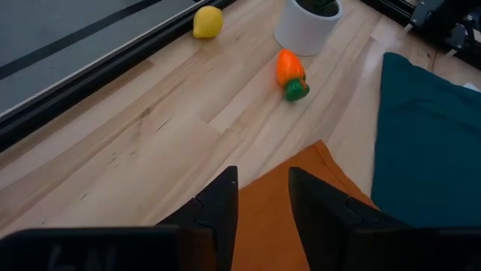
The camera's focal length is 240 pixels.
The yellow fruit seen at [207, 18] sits 368mm from the camera.
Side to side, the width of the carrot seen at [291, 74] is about 38mm.
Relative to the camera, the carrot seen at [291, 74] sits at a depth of 351mm.
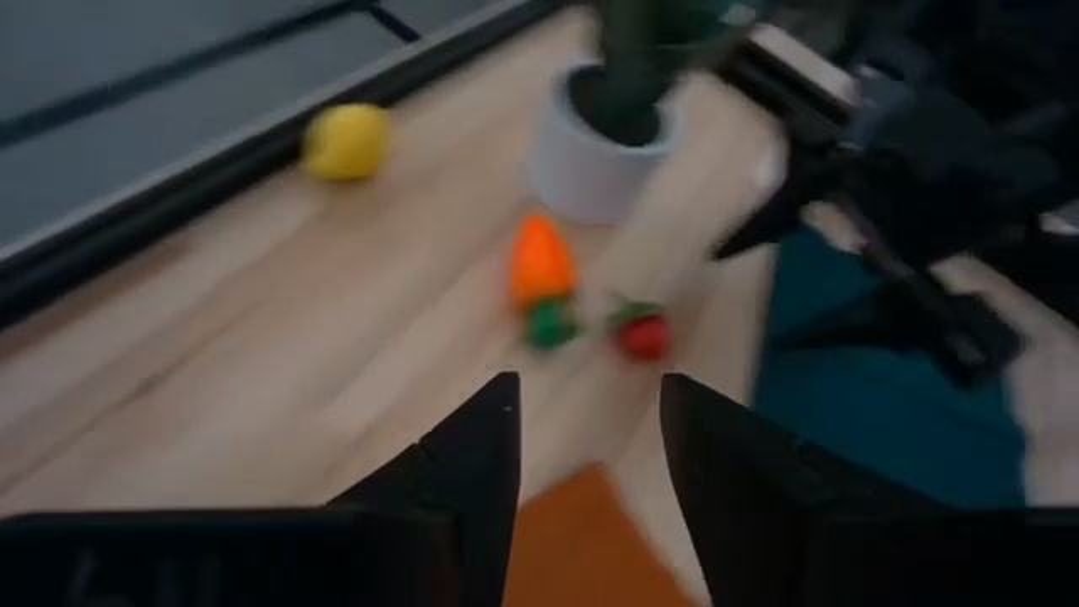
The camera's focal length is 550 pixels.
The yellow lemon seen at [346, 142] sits 336mm from the camera.
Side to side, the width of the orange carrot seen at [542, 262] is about 38mm.
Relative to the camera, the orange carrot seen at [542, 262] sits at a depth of 331mm.
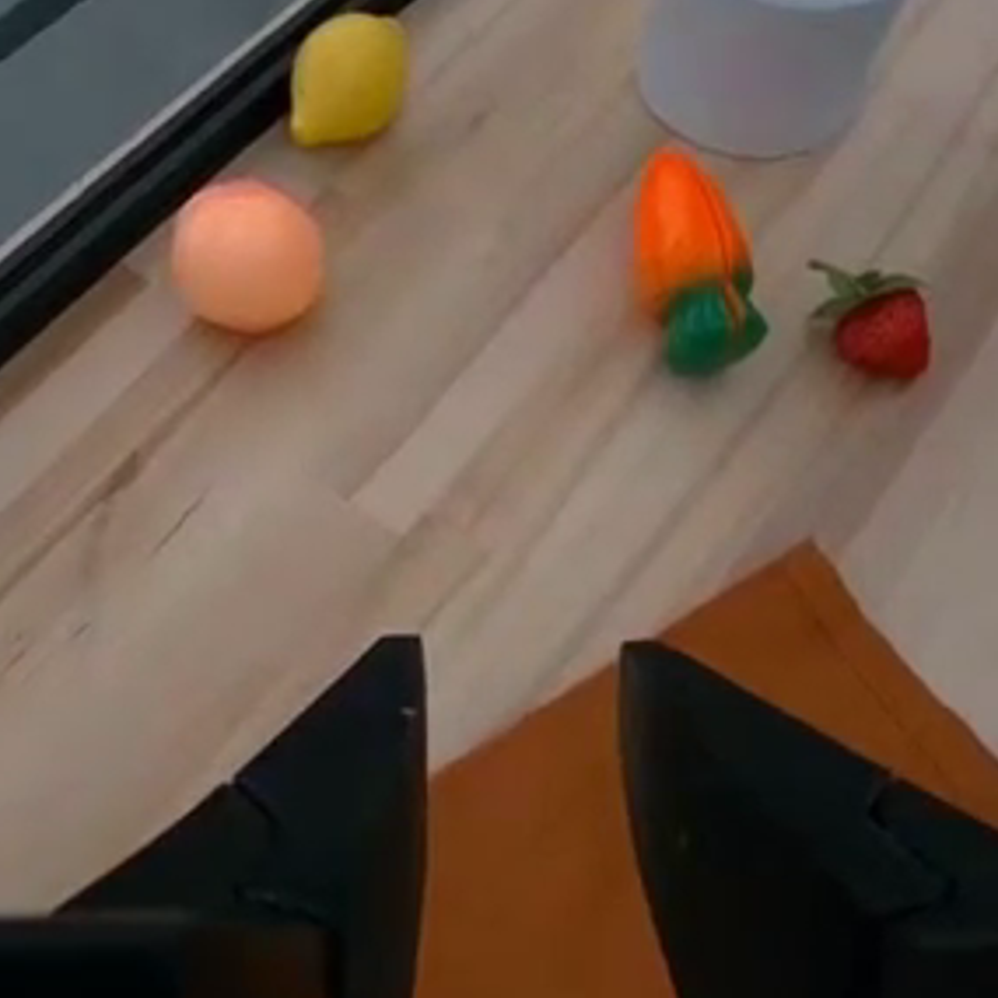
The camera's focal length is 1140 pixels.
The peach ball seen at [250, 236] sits 383mm from the camera.
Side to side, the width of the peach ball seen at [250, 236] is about 51mm.
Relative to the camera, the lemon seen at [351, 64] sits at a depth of 432mm.
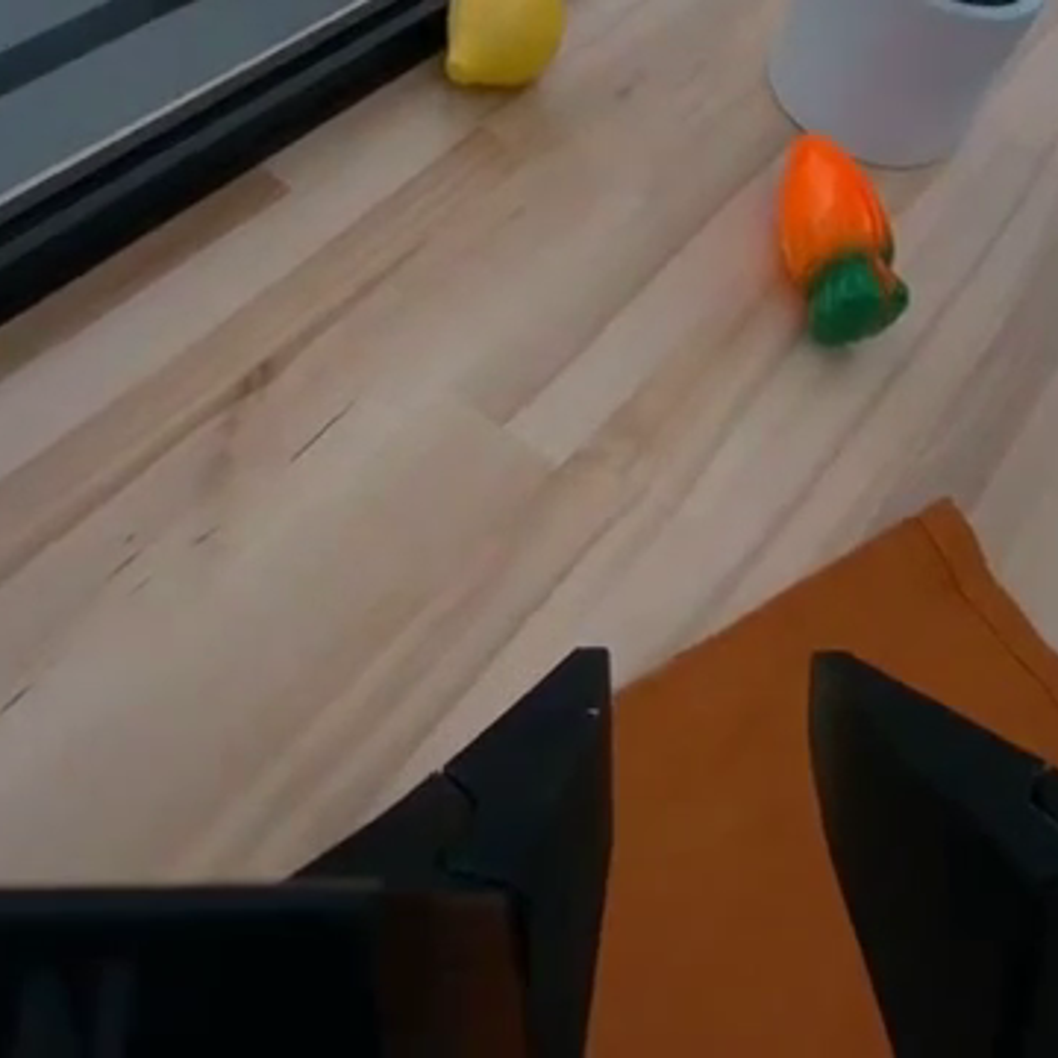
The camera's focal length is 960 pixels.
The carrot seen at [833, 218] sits 345mm from the camera.
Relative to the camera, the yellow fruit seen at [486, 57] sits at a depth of 361mm.
